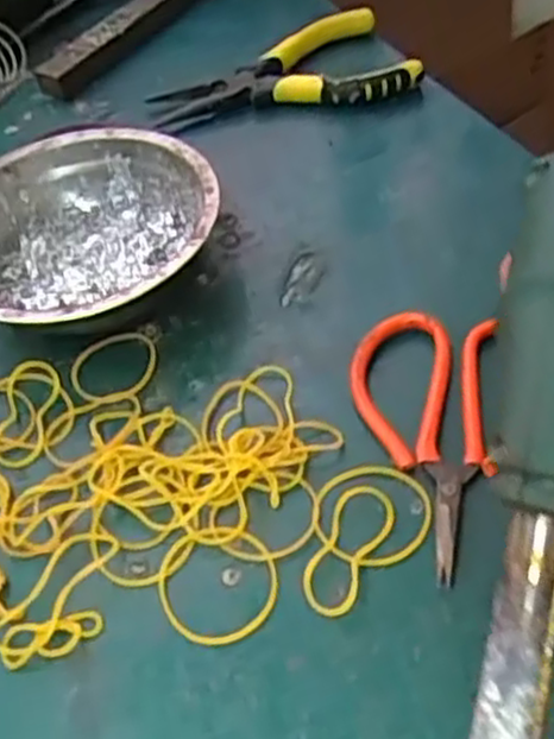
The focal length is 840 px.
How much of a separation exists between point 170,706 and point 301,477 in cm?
9.1

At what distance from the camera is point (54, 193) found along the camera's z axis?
415 millimetres

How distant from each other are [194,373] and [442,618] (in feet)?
0.483

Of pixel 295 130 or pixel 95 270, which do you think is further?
pixel 295 130

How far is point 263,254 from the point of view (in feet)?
1.311

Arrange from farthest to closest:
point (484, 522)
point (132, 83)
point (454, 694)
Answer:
point (132, 83) > point (484, 522) > point (454, 694)

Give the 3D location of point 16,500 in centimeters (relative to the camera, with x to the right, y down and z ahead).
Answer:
(-9.9, 5.0, 32.6)

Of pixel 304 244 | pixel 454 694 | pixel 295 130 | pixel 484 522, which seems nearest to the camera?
pixel 454 694

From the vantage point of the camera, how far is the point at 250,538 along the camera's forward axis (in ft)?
1.003

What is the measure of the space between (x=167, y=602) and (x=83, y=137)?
0.231 meters

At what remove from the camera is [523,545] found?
194 mm

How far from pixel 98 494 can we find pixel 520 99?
0.739m

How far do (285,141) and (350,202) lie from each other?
59 millimetres

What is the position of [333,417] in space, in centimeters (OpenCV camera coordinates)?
(2.3, 1.9, 33.6)

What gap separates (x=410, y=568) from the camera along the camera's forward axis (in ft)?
0.954

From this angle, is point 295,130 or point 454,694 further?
point 295,130

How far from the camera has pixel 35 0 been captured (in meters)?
0.511

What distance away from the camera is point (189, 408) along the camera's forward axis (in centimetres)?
35.4

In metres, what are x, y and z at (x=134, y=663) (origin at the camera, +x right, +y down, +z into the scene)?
(-0.047, 0.097, 0.284)

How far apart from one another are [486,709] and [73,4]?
48.4 cm

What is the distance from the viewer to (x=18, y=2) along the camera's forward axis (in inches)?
19.74

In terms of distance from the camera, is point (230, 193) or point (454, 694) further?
point (230, 193)

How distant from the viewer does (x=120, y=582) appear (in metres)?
0.301
